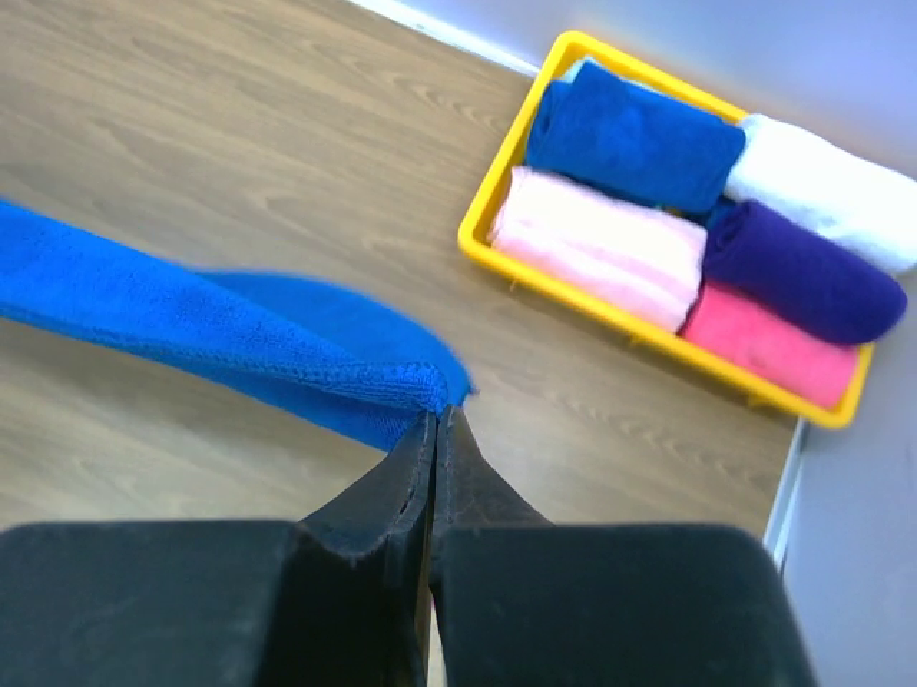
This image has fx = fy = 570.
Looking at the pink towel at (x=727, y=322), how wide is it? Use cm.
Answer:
Approximately 5.1 cm.
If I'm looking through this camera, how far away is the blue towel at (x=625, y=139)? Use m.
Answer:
The camera is 0.448 m from the blue towel at (x=625, y=139).
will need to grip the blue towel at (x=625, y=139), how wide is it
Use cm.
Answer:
roughly 8.5 cm
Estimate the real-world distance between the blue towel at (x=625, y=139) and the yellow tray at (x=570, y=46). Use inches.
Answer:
About 5.8 in.
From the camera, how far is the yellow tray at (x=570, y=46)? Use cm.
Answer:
I'd estimate 53.2 cm.
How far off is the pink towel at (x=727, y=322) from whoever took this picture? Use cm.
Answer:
I'd estimate 47.6 cm.
